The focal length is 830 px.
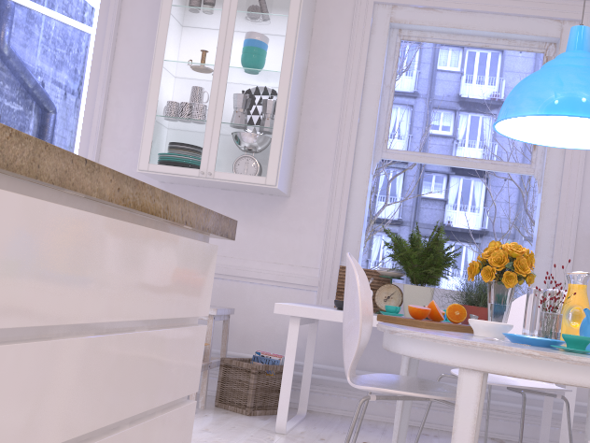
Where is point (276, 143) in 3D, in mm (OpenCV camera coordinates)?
(-100, -434, 4651)

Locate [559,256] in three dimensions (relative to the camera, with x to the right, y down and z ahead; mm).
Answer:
(1531, 202, 4710)

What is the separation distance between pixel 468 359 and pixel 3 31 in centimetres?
466

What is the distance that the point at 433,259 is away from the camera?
424 centimetres

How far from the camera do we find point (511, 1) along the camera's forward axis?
4.90m

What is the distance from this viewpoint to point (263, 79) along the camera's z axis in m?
4.70

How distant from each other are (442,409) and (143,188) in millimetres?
3794

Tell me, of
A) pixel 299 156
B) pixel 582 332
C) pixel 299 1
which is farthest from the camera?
pixel 299 156

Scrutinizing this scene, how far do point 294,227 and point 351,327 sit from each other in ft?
8.22

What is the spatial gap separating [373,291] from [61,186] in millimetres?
3651

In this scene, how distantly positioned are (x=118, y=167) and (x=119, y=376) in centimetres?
408

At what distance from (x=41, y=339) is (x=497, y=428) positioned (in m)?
4.05

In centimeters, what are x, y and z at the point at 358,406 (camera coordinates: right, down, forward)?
(19, 55, 243)

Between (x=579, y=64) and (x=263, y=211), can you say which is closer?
(x=579, y=64)

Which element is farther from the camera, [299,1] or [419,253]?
[299,1]

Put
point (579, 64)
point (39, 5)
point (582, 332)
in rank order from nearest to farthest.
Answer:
point (582, 332)
point (579, 64)
point (39, 5)

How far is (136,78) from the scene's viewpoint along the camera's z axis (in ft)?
17.2

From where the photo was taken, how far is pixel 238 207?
199 inches

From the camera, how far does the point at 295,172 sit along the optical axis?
5022 millimetres

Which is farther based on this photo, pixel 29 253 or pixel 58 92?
pixel 58 92

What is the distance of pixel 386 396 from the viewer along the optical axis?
2.46m

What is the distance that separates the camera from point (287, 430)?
3995mm

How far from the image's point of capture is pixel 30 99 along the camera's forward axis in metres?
6.03
